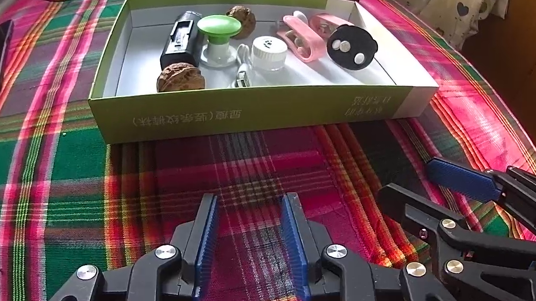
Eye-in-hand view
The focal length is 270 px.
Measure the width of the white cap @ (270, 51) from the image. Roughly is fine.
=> roughly 1 inch
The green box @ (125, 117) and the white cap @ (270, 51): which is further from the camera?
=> the white cap
